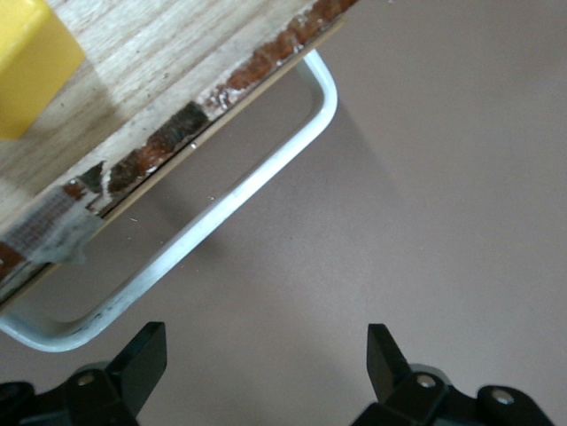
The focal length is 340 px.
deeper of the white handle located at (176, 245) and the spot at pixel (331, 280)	spot at pixel (331, 280)
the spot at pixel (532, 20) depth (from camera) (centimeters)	34.7
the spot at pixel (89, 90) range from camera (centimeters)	13.9
